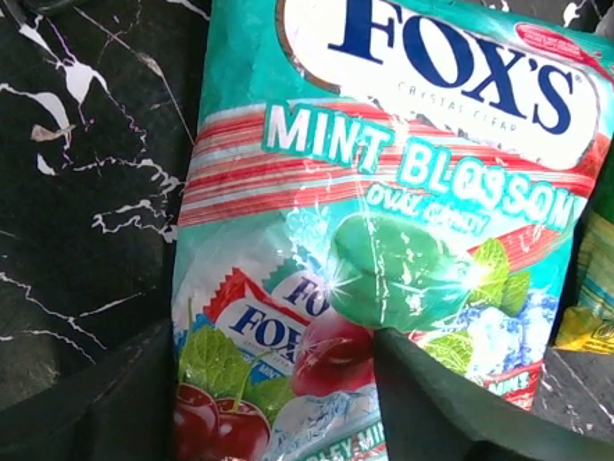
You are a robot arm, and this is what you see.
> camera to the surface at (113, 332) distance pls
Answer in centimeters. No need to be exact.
15 cm
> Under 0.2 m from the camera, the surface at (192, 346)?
yes
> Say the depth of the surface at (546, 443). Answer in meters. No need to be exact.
0.07 m
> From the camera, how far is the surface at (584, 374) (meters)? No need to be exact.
0.20 m
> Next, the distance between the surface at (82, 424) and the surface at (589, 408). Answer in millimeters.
188 mm
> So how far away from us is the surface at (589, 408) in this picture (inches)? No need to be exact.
8 in
